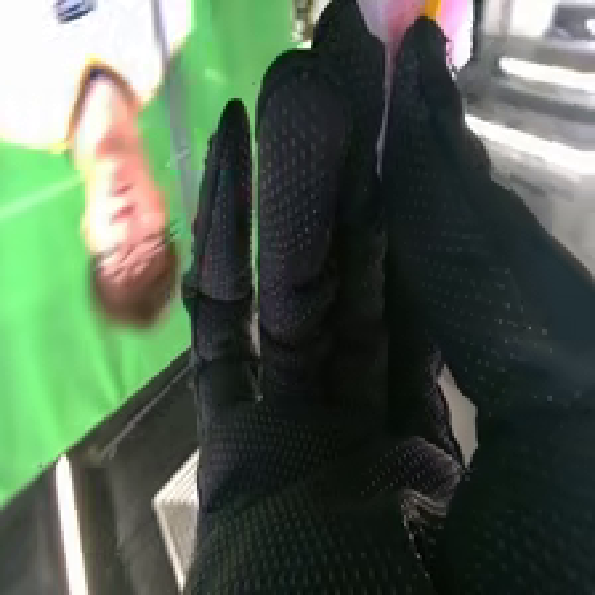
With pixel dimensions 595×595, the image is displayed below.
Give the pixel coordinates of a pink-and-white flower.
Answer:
(389,17)

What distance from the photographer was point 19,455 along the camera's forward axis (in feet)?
2.753
